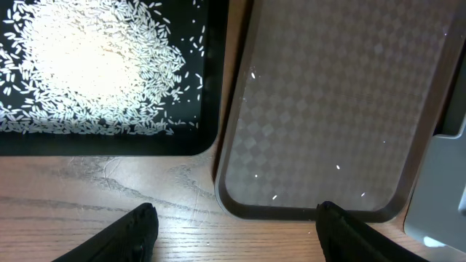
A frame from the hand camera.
Before grasping the brown tray seen at 350,61, what lateral and vertical alignment move is needed?
=> Right: 13.7 centimeters, up: 2.4 centimeters.
From where this photo was taken, how far away is the brown tray seen at 350,61?
=> Approximately 27.8 centimeters.
